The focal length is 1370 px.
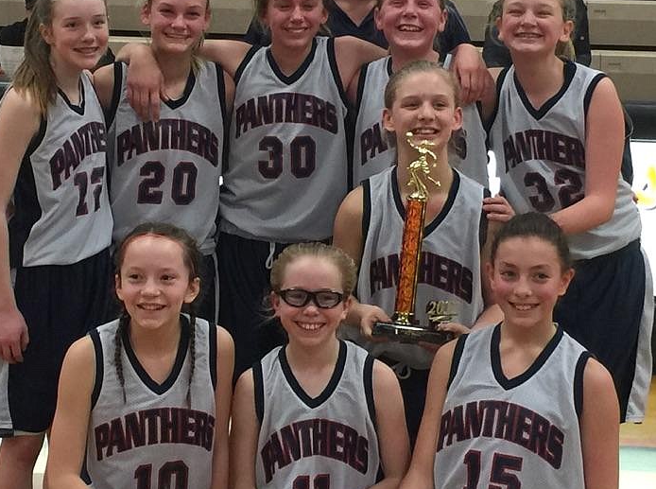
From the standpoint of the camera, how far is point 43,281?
112 inches

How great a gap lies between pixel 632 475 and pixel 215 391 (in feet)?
6.08

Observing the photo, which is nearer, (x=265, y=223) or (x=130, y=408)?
(x=130, y=408)

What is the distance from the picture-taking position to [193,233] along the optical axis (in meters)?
2.97

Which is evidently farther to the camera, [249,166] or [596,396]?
[249,166]

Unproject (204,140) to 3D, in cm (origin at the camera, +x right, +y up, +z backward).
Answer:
(-27, 23, -298)

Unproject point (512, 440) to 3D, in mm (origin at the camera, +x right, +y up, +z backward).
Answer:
(330, -349, -2435)

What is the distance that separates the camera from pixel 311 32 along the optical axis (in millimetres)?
2966

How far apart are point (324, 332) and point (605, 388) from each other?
52cm

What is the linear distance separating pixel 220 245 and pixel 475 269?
26.4 inches

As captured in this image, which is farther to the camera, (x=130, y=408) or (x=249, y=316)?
(x=249, y=316)

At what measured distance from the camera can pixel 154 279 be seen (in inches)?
98.8

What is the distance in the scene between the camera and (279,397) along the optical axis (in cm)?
259

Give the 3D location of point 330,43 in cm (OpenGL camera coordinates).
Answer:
(1, 45, -306)

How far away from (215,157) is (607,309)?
2.97 feet

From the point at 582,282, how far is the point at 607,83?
1.35ft

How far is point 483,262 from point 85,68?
0.91m

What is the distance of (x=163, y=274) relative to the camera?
2523mm

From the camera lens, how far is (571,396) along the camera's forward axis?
95.4 inches

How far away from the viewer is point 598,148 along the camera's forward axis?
273 centimetres

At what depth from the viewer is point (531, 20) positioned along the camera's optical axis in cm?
271
